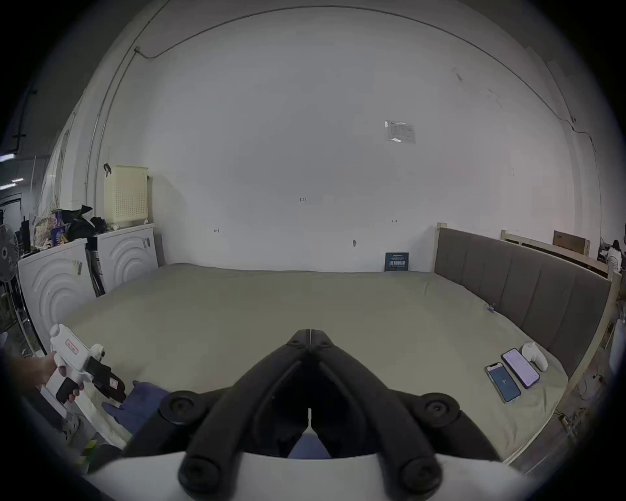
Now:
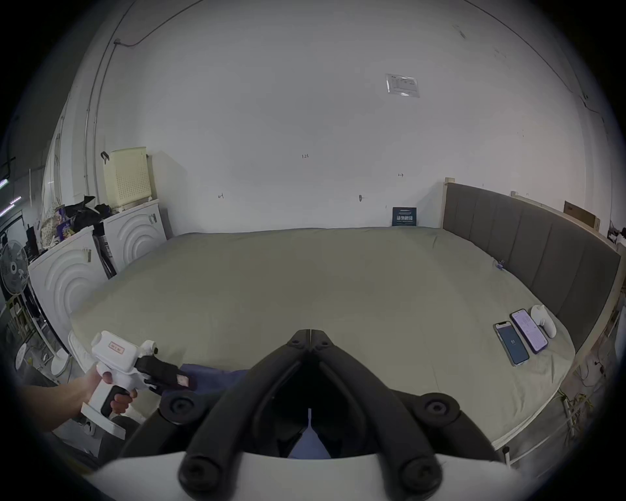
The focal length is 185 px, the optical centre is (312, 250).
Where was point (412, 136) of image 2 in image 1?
[407, 183]
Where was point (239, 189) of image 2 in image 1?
[235, 226]
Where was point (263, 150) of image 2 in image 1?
[262, 189]
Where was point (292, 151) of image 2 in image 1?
[291, 193]
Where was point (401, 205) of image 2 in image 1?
[393, 250]
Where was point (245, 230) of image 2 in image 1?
[238, 267]
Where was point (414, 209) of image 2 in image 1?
[406, 254]
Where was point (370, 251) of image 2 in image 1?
[364, 298]
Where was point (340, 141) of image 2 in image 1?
[338, 186]
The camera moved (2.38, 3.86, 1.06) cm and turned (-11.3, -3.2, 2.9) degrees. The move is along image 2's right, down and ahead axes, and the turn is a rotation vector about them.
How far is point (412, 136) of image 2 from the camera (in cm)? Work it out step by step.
Same point in image 1: (407, 183)
Lens distortion: too large to triangulate
Depth ≈ 91.7 cm
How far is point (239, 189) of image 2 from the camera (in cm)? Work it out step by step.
Same point in image 1: (235, 226)
Lens distortion: too large to triangulate
Depth ≈ 116.2 cm
